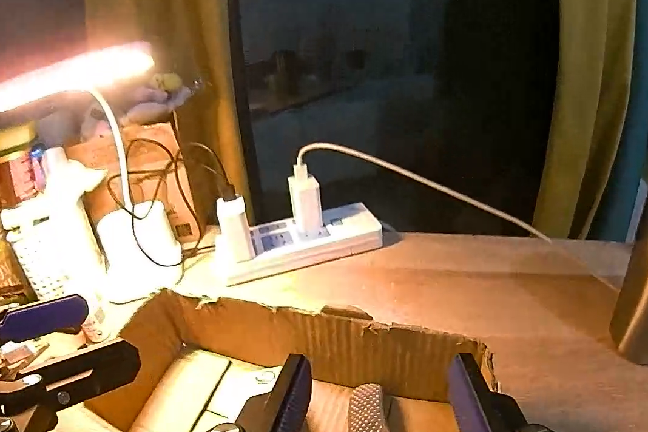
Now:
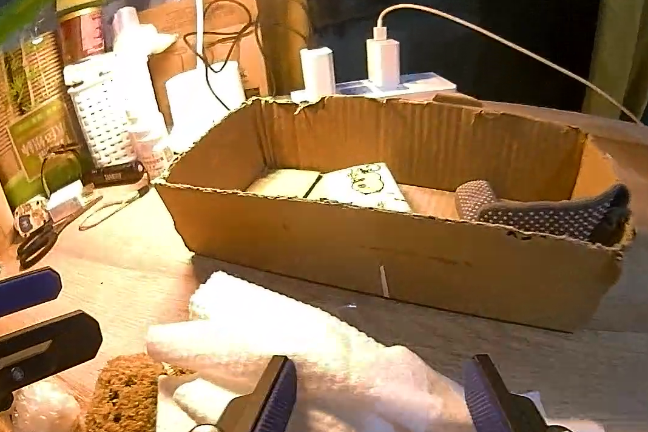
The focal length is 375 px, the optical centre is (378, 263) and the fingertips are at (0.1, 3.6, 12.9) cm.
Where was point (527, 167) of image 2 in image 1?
[422, 374]
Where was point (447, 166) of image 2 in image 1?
[343, 368]
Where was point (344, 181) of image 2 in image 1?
[247, 380]
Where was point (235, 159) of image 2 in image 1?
[149, 349]
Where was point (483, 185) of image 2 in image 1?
[376, 394]
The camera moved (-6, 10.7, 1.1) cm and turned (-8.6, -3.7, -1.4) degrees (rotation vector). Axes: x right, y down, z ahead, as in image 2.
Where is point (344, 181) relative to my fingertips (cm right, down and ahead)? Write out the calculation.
Same point in image 1: (247, 380)
Lens distortion: too large to triangulate
Estimated depth: about 24.6 cm
Right of the camera = (x - centre x) * depth / focal length = (344 - 378) * 24.6 / 375 = -2.2 cm
Down from the camera = (y - centre y) * depth / focal length = (181 - 263) * 24.6 / 375 = -5.4 cm
From the fingertips = (right, down, depth) - fingertips = (-2.2, -5.4, 24.6) - (0.1, 3.6, 12.9) = (-2.3, -9.0, 11.7) cm
If I closed now, would that point be between the fingertips? no
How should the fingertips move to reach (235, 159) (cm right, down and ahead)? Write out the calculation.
Same point in image 1: (149, 349)
Lens distortion: too large to triangulate
Estimated depth: about 27.0 cm
Right of the camera: about -11.2 cm
Down from the camera: about -8.1 cm
From the fingertips = (right, down, depth) - fingertips = (-11.2, -8.1, 27.0) - (0.1, 3.6, 12.9) = (-11.3, -11.7, 14.1) cm
If I closed now, would that point be between the fingertips? no
